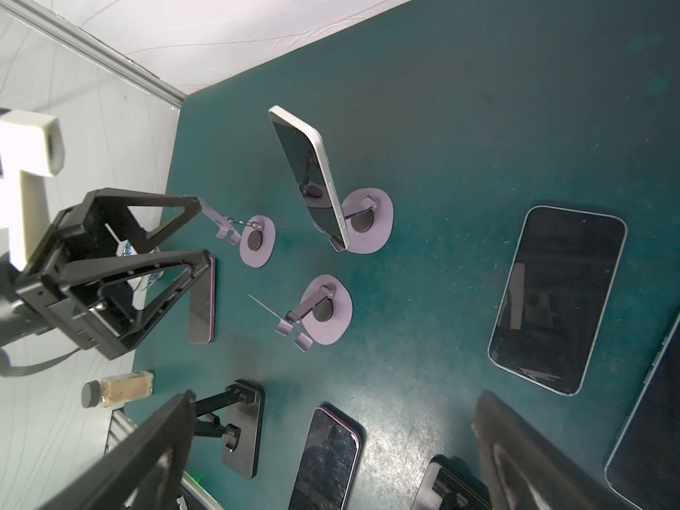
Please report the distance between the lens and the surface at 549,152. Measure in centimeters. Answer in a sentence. The z-distance from the camera to the surface at 549,152 is 28.8 centimeters.
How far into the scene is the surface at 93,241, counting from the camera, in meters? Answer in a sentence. From the viewpoint of this photo, the surface at 93,241 is 0.198 meters away.
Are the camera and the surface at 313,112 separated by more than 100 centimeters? No.
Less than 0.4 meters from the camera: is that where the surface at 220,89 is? No.
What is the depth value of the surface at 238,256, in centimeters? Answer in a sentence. In camera coordinates, the surface at 238,256 has a depth of 51.1 centimeters.
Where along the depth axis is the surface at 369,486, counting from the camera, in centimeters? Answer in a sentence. The depth of the surface at 369,486 is 33.1 centimeters.
